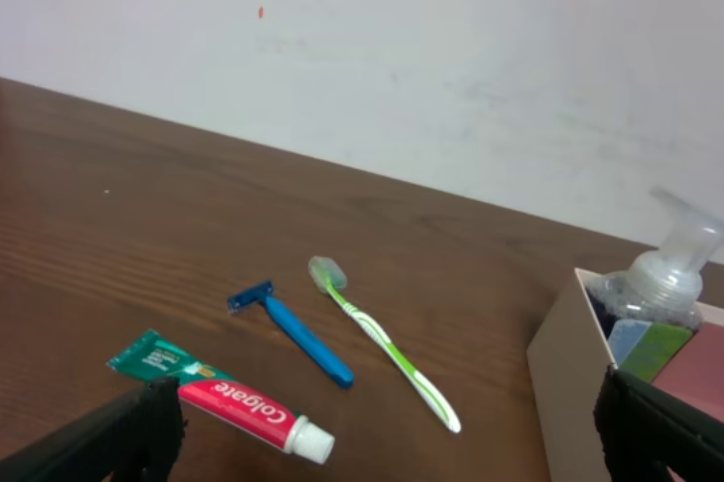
**Question:** Tell me how much farther the gripper must advance to line up with the soap bottle.
A: 4cm
B: 7cm
C: 17cm
D: 11cm
**Answer:** C

**Question:** how much to nudge the hand left or right for the toothpaste tube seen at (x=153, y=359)
A: right 14cm
B: left 14cm
**Answer:** B

**Question:** i need the depth for the blue razor
A: 155cm
B: 35cm
C: 57cm
D: 94cm
**Answer:** B

**Question:** How big is the sideways gap from the hand to the soap bottle, and which way?
A: right 18cm
B: left 18cm
**Answer:** A

**Question:** Operator check: the green toothbrush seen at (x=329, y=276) left or right of TCP?
A: right
B: left
**Answer:** B

**Question:** What forward distance along the approach axis separates the fingertips from the toothpaste tube?
A: 7cm
B: 14cm
C: 10cm
**Answer:** B

